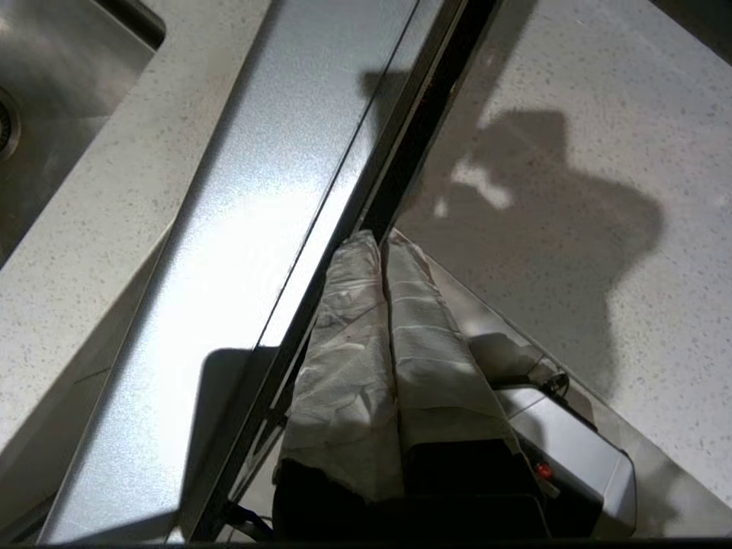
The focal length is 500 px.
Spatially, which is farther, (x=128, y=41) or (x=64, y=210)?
(x=128, y=41)

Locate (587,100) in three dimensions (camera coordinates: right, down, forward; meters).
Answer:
(0.158, -0.125, 0.369)

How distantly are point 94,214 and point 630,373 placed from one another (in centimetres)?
44.1

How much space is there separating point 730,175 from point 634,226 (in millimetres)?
72

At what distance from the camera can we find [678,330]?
1.229 feet

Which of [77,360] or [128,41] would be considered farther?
[128,41]

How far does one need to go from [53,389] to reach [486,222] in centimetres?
39.3

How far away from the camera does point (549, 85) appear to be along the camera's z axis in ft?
1.210

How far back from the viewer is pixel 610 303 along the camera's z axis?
376 mm

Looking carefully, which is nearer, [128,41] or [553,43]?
[553,43]

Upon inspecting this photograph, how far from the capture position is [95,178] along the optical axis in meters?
0.399

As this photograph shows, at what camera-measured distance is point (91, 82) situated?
624mm

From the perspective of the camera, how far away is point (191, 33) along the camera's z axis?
0.387 m

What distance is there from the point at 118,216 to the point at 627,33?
411 mm

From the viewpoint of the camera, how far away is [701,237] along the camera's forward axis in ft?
1.216

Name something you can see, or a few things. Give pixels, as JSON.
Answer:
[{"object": "open door", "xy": [405, 144]}]

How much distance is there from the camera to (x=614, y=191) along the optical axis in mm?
372

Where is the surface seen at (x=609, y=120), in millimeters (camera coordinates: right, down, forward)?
(174, -110, 369)
